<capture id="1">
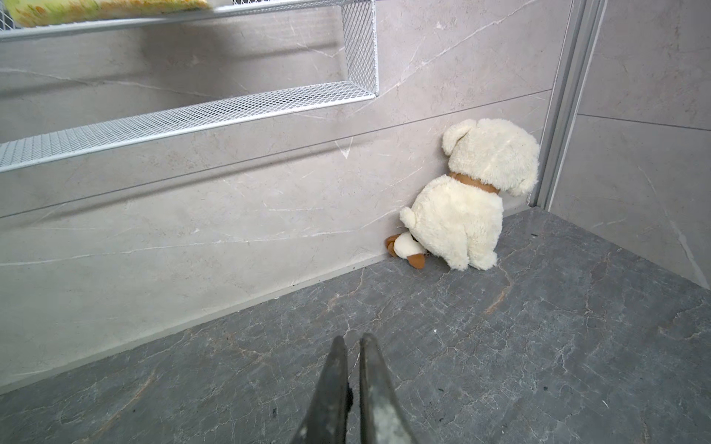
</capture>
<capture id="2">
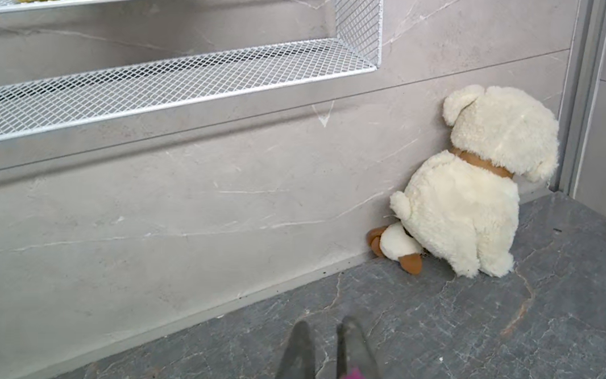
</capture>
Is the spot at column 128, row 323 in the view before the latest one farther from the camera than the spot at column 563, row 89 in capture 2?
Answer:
No
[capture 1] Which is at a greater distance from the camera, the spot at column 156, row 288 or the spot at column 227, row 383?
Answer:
The spot at column 156, row 288
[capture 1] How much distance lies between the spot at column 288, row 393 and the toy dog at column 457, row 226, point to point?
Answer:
~32.4 centimeters
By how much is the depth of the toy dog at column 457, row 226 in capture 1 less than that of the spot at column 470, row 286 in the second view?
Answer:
10.5 centimeters
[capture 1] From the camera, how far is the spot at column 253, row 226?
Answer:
~41.3 centimeters
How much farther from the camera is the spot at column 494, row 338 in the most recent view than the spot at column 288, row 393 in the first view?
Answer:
13.4 centimeters
